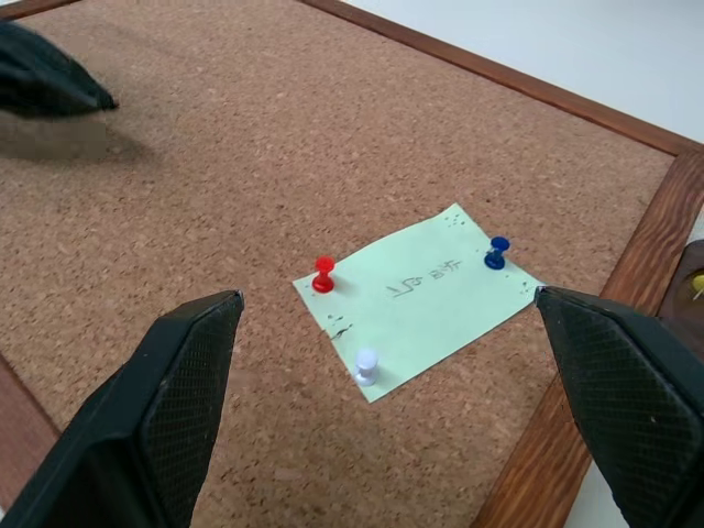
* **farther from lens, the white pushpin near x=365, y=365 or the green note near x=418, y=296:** the green note
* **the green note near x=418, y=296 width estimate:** 71mm
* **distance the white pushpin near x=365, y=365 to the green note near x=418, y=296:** 38mm
